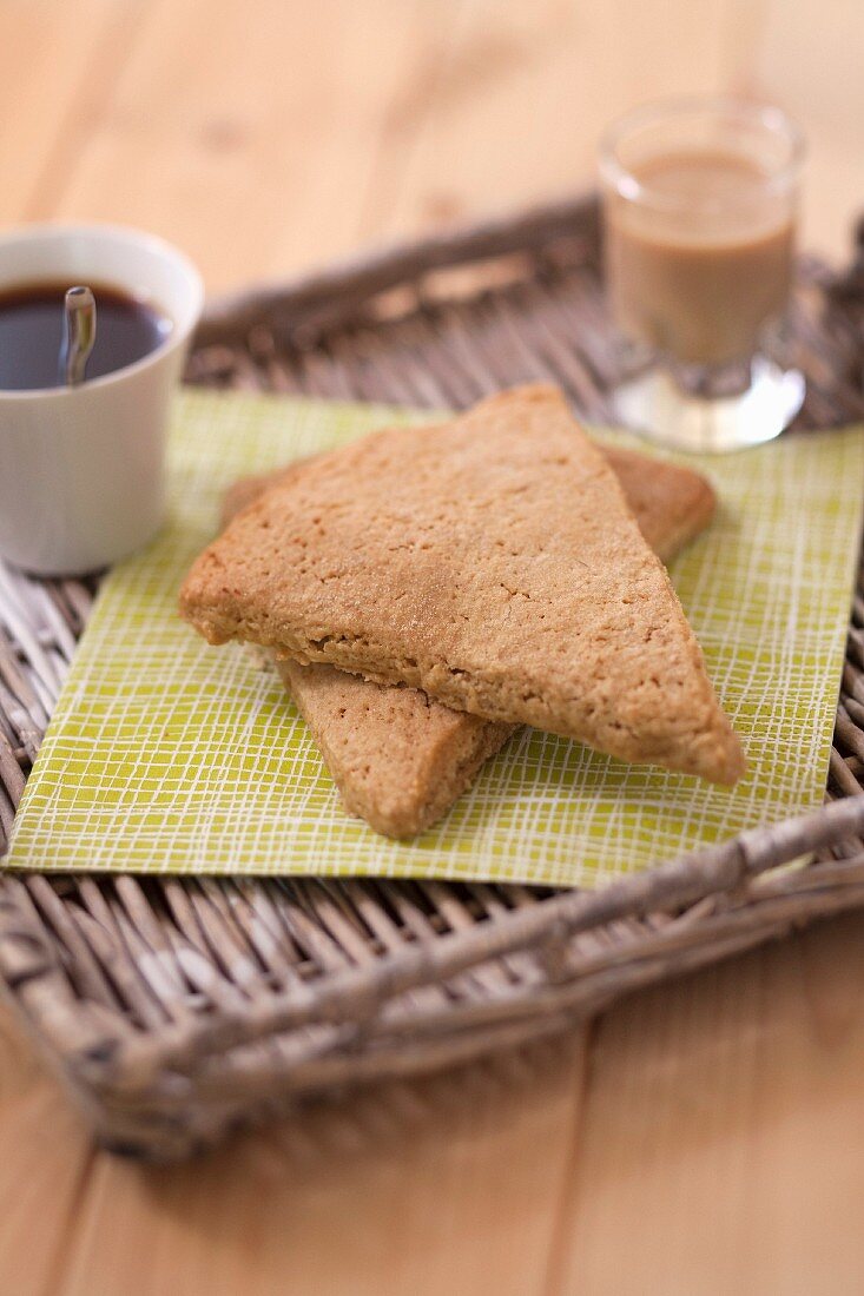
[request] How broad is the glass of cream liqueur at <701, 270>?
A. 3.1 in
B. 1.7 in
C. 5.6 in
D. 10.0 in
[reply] B
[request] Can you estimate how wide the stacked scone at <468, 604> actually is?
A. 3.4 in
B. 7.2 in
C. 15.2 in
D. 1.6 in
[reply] A
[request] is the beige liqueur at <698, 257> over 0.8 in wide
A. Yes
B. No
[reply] A
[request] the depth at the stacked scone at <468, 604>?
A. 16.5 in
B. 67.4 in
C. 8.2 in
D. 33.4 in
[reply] A
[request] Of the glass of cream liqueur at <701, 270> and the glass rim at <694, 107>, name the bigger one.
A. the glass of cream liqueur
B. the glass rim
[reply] A
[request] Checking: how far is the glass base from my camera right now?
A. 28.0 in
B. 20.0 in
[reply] B
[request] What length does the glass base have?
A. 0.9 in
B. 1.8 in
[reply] B
